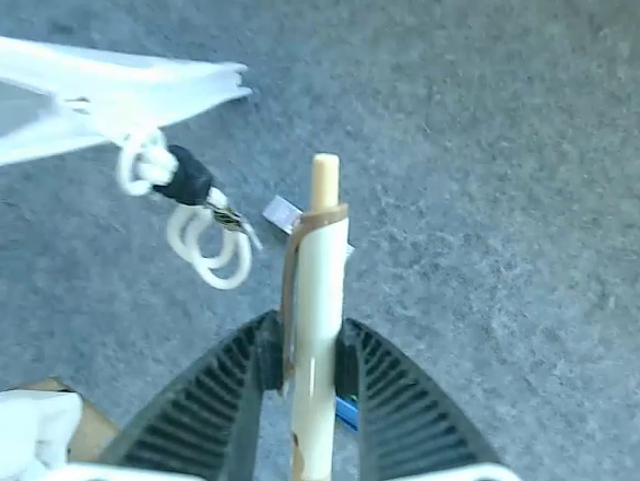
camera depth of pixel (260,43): 35 cm.
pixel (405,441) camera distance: 9 cm.
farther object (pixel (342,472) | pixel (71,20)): Pixel (71,20).
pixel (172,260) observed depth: 32 cm.
